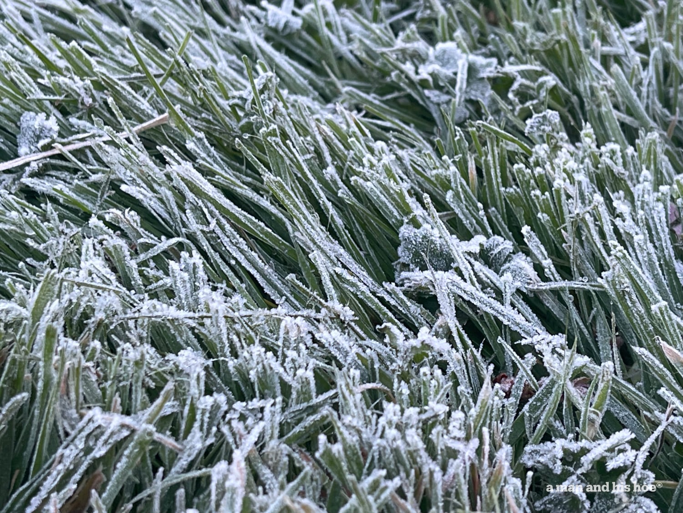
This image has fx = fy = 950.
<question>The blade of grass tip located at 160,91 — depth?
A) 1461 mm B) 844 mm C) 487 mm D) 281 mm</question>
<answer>D) 281 mm</answer>
